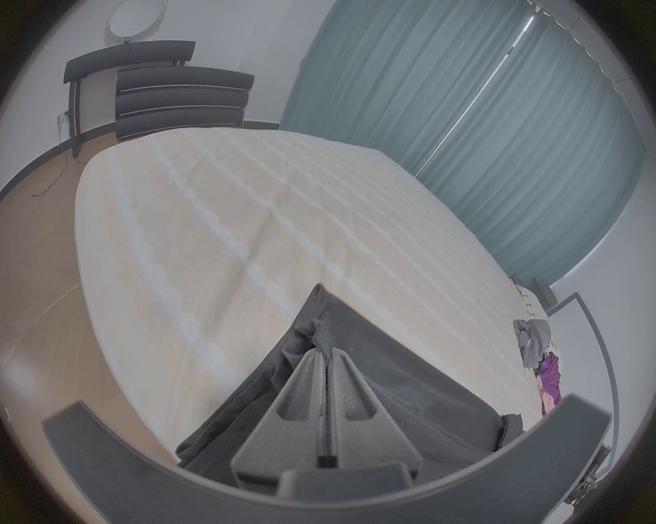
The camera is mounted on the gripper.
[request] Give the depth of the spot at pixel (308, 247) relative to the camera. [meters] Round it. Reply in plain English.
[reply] The camera is separated from the spot at pixel (308, 247) by 0.22 m.
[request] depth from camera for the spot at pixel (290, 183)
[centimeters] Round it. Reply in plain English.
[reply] Seen from the camera, the spot at pixel (290, 183) lies at a depth of 29 cm.
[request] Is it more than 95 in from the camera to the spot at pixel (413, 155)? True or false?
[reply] false
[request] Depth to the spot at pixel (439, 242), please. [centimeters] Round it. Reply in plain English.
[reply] Seen from the camera, the spot at pixel (439, 242) lies at a depth of 47 cm.
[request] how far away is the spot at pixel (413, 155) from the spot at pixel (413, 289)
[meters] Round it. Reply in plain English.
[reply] distance from the spot at pixel (413, 289) to the spot at pixel (413, 155) is roughly 1.48 m
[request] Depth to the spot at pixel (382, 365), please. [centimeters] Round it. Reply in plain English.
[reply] The camera is separated from the spot at pixel (382, 365) by 15 cm.
